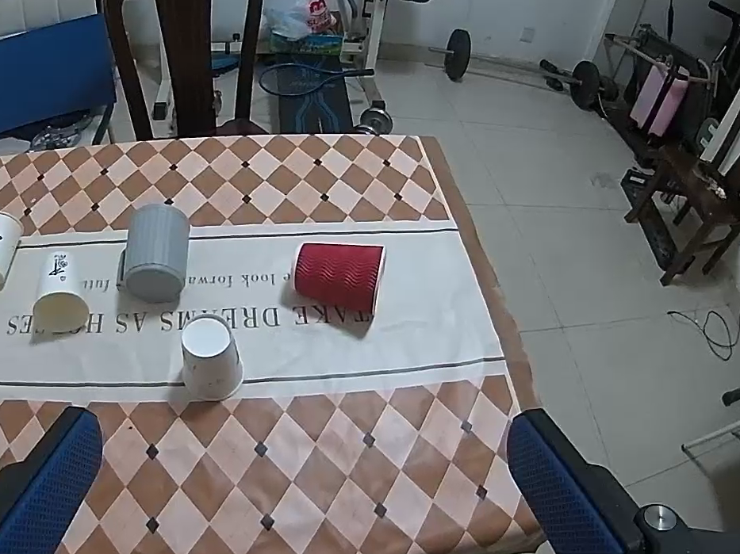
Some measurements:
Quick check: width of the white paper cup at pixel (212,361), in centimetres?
That'd be about 6.1 cm.

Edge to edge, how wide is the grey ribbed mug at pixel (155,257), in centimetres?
8.3 cm or so.

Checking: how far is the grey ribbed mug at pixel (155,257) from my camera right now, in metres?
That's 0.580 m.

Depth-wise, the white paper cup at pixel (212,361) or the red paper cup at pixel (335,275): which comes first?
The white paper cup, by the look of it.

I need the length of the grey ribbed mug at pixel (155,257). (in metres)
Best guess, 0.127 m.

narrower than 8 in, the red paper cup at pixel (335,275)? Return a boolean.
true

